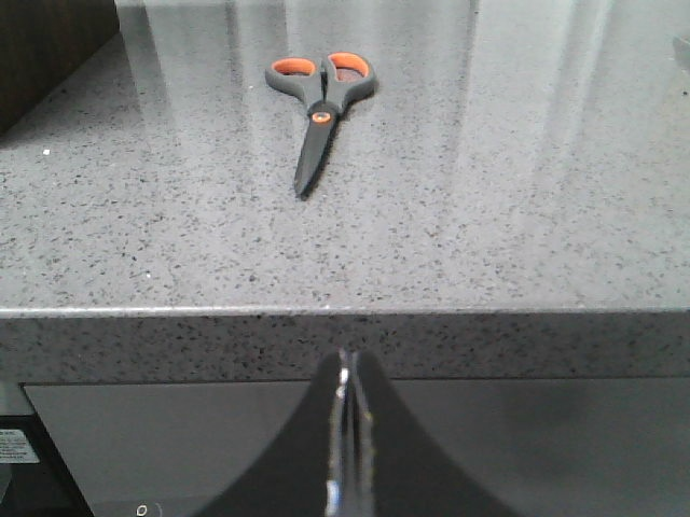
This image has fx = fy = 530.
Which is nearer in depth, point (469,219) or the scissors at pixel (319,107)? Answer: point (469,219)
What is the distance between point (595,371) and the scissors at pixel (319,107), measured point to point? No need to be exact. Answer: 216mm
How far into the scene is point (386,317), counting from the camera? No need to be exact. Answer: 198mm
